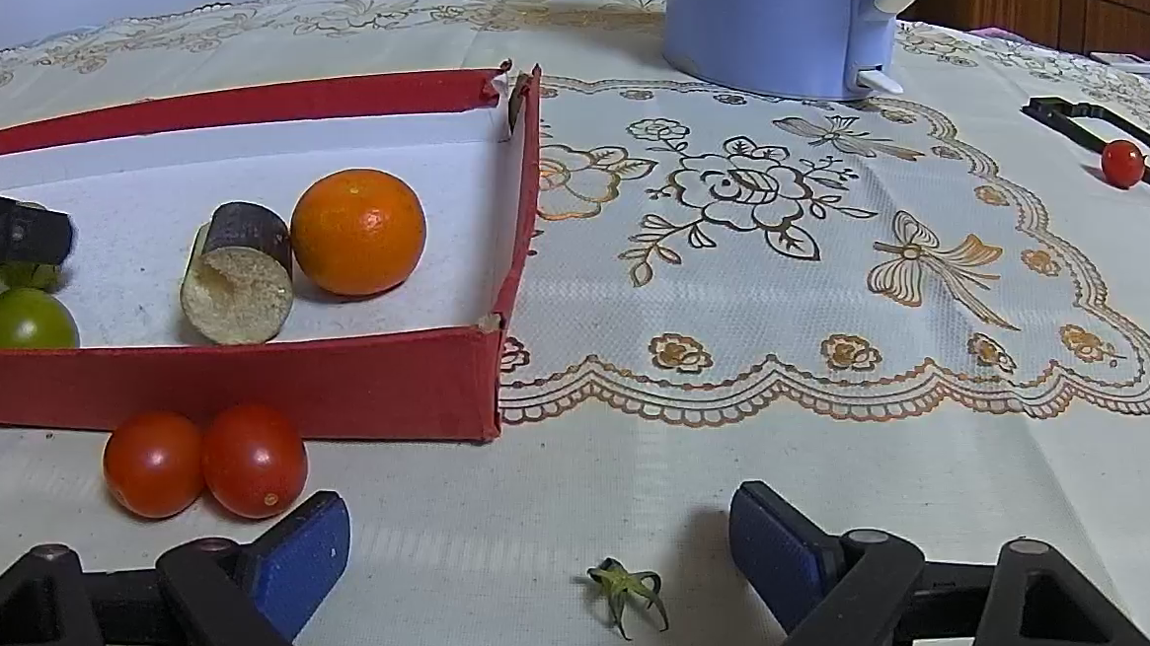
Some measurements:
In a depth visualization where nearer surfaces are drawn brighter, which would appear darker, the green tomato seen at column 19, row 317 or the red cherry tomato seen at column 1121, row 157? the red cherry tomato
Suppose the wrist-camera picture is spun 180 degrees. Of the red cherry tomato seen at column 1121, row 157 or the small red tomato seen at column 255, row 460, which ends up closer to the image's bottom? the red cherry tomato
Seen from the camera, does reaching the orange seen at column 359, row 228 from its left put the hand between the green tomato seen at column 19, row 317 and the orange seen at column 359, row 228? yes
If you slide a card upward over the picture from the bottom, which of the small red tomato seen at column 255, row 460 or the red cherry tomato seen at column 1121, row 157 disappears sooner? the small red tomato
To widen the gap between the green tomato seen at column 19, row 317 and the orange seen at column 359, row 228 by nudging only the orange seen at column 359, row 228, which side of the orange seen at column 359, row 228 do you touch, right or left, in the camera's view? left
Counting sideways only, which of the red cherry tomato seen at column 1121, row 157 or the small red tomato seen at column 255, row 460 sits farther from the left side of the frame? the red cherry tomato
